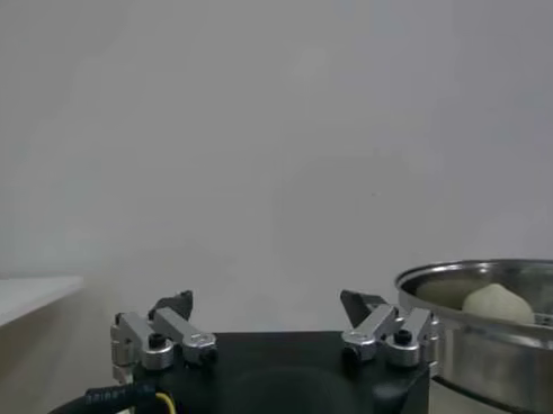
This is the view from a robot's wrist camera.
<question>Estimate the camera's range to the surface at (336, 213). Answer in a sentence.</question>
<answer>The camera sees the surface at (336, 213) at a depth of 65.5 centimeters.</answer>
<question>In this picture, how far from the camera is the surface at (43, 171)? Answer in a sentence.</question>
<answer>In camera coordinates, the surface at (43, 171) has a depth of 62.6 centimeters.</answer>
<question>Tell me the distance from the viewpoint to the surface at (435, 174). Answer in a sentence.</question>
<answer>The depth of the surface at (435, 174) is 66.3 centimeters.</answer>
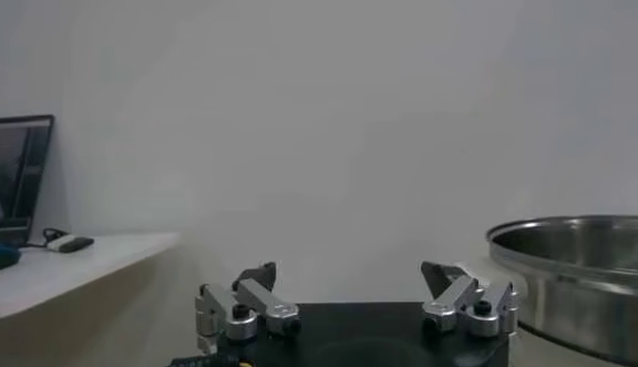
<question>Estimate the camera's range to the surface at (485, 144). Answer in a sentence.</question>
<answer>The camera sees the surface at (485, 144) at a depth of 62.6 centimeters.</answer>
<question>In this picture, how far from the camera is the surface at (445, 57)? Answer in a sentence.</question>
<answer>In camera coordinates, the surface at (445, 57) has a depth of 62.2 centimeters.</answer>
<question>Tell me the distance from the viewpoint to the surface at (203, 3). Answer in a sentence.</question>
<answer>The depth of the surface at (203, 3) is 65.0 centimeters.</answer>
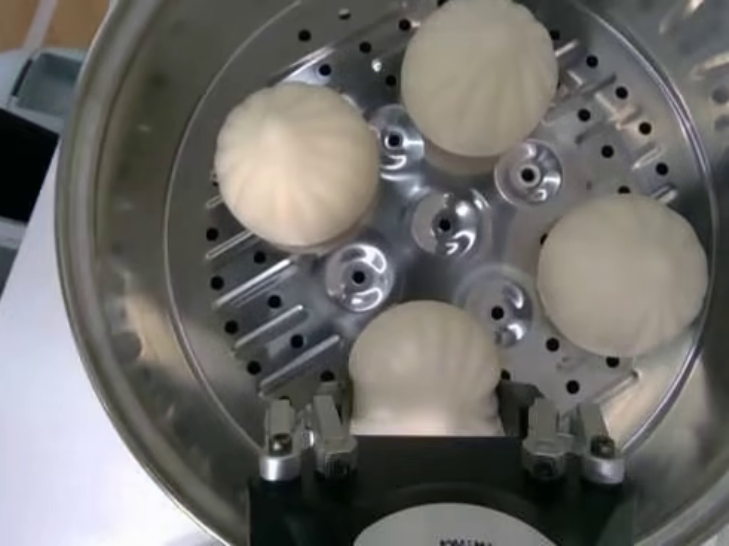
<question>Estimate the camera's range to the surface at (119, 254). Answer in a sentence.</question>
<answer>The camera sees the surface at (119, 254) at a depth of 21.1 centimeters.</answer>
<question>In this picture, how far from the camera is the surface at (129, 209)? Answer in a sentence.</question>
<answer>In camera coordinates, the surface at (129, 209) has a depth of 22.4 centimeters.</answer>
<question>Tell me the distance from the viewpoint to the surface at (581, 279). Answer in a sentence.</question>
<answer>The depth of the surface at (581, 279) is 20.0 centimeters.</answer>
